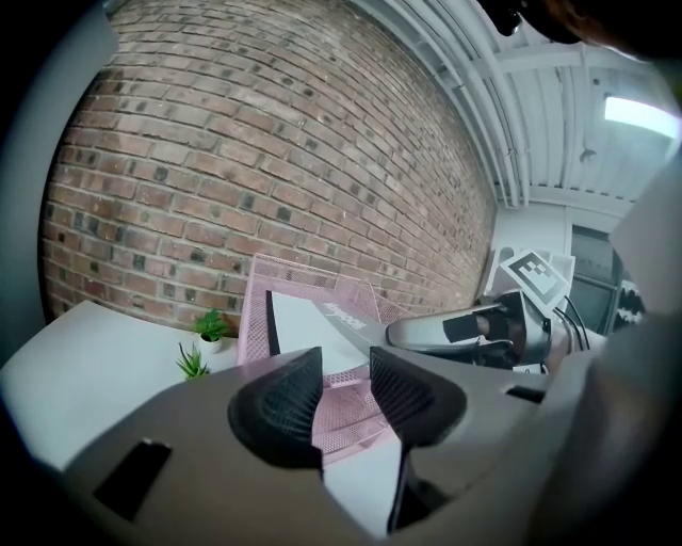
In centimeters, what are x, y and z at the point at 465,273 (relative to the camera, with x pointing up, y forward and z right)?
(-3.5, 133.5, 117.8)

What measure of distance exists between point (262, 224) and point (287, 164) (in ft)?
0.603

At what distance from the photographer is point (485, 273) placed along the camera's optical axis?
1.797m

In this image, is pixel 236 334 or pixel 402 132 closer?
pixel 236 334

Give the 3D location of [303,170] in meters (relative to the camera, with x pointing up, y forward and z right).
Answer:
(0.292, 0.420, -0.116)

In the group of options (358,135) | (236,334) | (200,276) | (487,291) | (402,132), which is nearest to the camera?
(200,276)

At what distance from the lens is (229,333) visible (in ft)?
1.342

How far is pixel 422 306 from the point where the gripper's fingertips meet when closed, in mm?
1023

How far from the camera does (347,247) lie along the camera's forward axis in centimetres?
56.6

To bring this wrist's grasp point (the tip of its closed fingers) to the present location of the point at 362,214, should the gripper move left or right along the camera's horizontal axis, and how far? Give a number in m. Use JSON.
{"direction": "right", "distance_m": 0.064}

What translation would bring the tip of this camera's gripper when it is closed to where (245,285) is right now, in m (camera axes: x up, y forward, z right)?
(0.010, 0.304, -0.283)

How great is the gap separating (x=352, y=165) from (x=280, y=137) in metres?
0.247

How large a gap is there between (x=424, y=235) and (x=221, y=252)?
2.917 feet

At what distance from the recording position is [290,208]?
0.432m

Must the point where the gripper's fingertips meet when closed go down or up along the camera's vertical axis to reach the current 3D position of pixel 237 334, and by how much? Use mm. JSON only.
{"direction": "down", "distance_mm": 145}

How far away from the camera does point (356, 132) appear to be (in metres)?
0.467

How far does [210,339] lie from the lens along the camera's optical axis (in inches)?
12.25

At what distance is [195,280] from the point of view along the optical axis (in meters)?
0.338

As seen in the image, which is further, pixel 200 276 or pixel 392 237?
pixel 392 237

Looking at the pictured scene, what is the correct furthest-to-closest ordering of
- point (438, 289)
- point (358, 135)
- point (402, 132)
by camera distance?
point (438, 289)
point (402, 132)
point (358, 135)

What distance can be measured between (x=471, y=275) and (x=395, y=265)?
4.577 ft

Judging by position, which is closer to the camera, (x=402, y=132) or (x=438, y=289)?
(x=402, y=132)

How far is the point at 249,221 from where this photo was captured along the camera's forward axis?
0.384 meters

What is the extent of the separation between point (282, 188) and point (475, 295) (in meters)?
2.552

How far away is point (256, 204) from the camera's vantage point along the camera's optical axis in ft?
1.249

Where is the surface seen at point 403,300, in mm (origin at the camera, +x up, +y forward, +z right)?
(-164, 832, 327)
